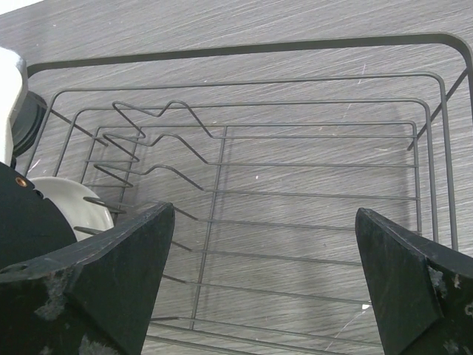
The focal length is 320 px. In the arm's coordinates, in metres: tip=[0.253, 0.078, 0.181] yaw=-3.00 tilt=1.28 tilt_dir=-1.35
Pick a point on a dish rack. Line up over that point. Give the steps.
Dish rack: pixel (267, 171)
Going straight down, the gripper lands at: (310, 262)
Offset right in the picture ≈ -0.042 m
Offset up in the picture ≈ 0.097 m
Picture right, in the arm's axes = (cos(yaw), sin(yaw)) = (cos(-3.00), sin(-3.00)) = (-0.990, -0.141)
Picture up, in the arm's axes = (-sin(yaw), cos(yaw)) = (0.141, -0.990)
Move = offset right * picture right + offset up * picture up = -0.042 * (-0.990, -0.141) + 0.097 * (0.141, -0.990) = (0.055, -0.090) m
Goal = tip + move = (0.253, 0.078) + (0.055, -0.090) = (0.308, -0.012) m
Distance to move = sqrt(0.055^2 + (-0.090)^2) = 0.105 m
Lined up to begin with (within 0.02 m)? 0.105 >= 0.02, so no
